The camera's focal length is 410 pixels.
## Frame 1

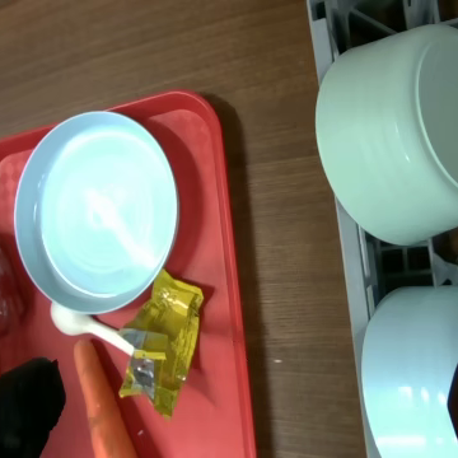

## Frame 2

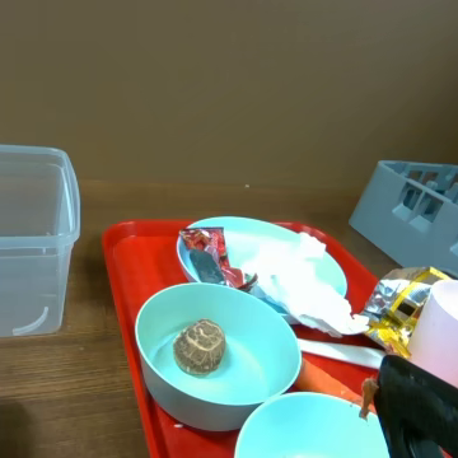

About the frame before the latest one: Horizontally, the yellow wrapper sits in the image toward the left.
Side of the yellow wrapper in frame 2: right.
